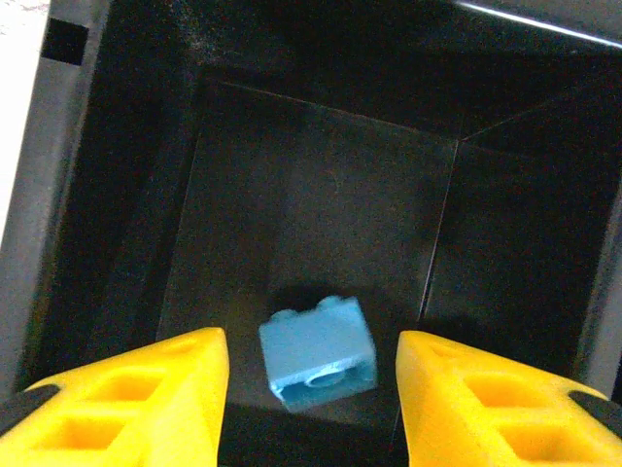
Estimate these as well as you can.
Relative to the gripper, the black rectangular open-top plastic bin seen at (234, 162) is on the left.
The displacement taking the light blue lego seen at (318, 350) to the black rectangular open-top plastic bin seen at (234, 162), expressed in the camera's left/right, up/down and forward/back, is 1.2in left, 2.4in up and 1.1in forward.
